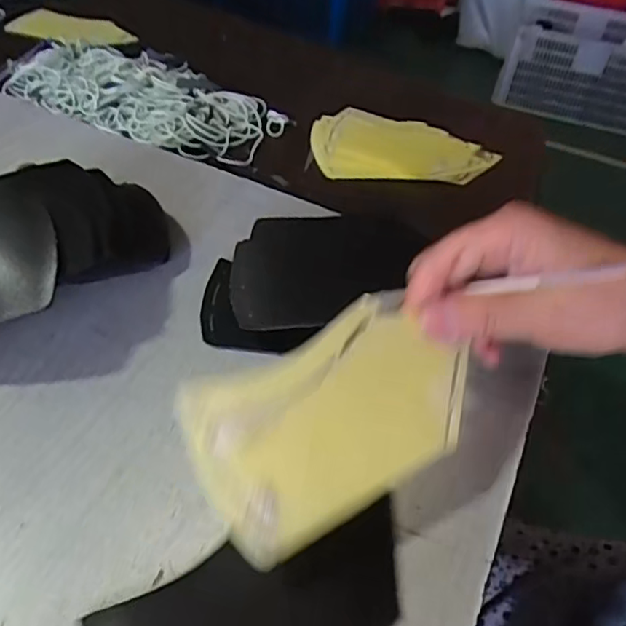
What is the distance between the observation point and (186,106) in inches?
21.50

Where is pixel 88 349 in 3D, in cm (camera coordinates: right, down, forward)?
(-12.8, 2.1, 33.3)

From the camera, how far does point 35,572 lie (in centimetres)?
24.6

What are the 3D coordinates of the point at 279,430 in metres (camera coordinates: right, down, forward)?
(-0.014, 0.049, 0.243)

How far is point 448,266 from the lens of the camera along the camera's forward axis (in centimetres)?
27.2

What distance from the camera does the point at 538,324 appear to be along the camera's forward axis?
10.44 inches

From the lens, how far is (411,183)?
50.0 cm

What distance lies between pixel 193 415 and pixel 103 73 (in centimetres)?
47.5

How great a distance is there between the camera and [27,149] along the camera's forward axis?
0.482 metres

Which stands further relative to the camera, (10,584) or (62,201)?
(62,201)

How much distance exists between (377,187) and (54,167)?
0.829 ft

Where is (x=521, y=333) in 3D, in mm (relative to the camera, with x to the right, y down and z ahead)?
(96, 10, 269)

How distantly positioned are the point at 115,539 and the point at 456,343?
0.177m

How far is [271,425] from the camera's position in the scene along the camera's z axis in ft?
0.797

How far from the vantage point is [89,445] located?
0.957ft

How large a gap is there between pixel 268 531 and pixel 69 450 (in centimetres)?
11.8

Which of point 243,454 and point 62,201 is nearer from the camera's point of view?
point 243,454

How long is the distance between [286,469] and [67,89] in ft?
1.575

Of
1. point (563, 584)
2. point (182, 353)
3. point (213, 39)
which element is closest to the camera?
point (182, 353)

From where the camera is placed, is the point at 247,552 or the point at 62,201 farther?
the point at 62,201

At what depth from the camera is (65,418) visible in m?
0.301

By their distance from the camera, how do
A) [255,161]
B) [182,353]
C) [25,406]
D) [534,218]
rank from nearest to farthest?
[534,218]
[25,406]
[182,353]
[255,161]

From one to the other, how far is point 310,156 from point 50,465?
1.144 feet
